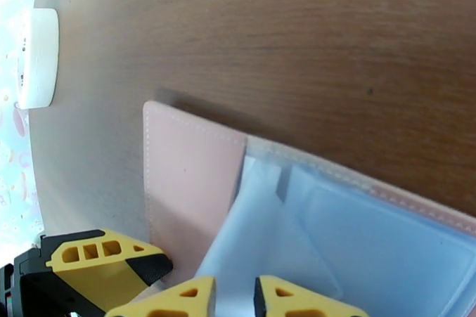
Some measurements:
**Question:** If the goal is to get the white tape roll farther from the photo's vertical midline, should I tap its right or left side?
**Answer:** right

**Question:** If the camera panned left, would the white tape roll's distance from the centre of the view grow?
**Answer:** no

